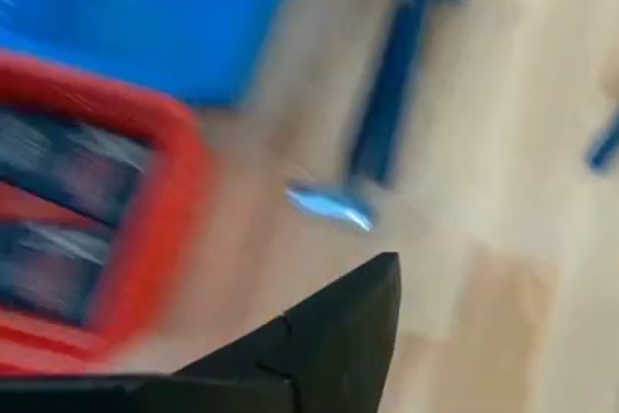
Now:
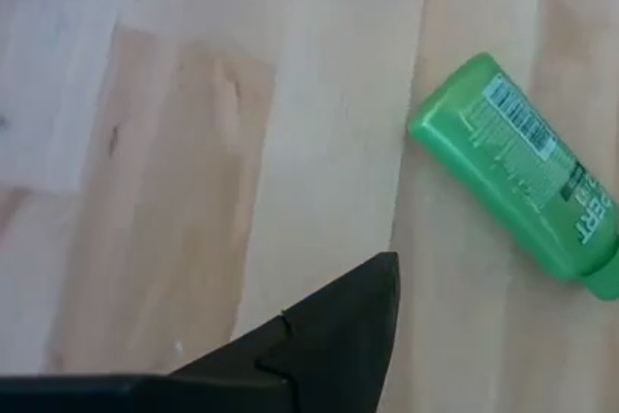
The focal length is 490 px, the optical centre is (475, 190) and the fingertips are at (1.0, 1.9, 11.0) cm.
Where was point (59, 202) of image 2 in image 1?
[436, 348]
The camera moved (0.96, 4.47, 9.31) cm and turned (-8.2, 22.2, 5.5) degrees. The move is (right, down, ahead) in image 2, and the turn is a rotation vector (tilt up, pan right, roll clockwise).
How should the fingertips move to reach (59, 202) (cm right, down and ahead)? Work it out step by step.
Same point in image 1: (436, 348)
Lens distortion: small
With the camera's turn undone = (436, 348) rotated by (8.2, -22.2, -5.5) degrees = (248, 298)
Disparity in x = 248 − 59 = 189 px
Pixels from centre = 248 − 475 = -227 px
Depth = (focal length × move right − pixels from centre × move ahead) ÷ disparity = (490 × 0.96 − (-227) × 9.31) ÷ 189 = (470.4 − (-2113.37)) ÷ 189 = 2583.77 ÷ 189 = 13.7 cm
Right of the camera ≈ -11.8 cm
Down from the camera ≈ 0.4 cm
From the fingertips = (right, down, depth) − fingertips = (-11.8, 0.4, 13.7) − (1.0, 1.9, 11.0) = (-12.8, -1.5, 2.7) cm
If I closed now, would that point be between the fingertips? no
